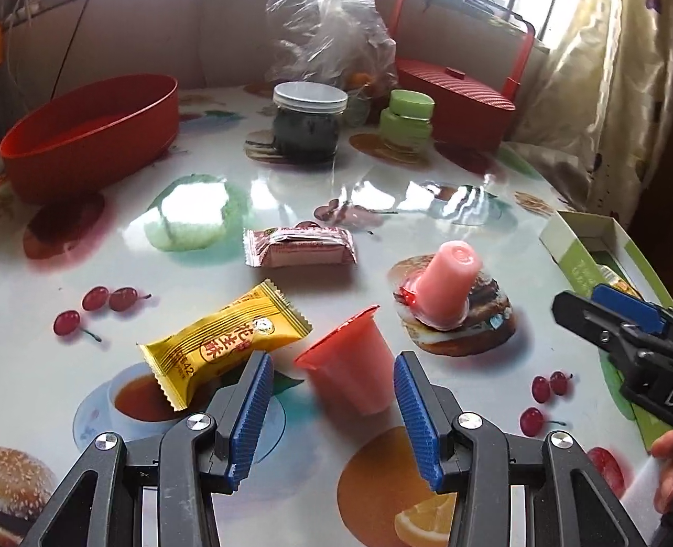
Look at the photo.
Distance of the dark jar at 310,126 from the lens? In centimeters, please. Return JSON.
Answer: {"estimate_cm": 27.1}
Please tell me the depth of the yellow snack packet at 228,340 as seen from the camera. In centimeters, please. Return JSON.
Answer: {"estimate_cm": 13.9}
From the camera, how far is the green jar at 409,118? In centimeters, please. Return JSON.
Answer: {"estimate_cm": 30.9}
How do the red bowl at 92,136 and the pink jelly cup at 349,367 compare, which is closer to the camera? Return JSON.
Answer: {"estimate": "pink jelly cup"}
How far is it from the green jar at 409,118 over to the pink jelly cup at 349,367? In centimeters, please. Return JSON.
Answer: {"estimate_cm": 28.0}
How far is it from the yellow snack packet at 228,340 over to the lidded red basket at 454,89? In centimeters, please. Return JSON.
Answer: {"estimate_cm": 39.4}
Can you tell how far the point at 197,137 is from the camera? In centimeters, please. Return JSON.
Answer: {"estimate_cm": 29.3}
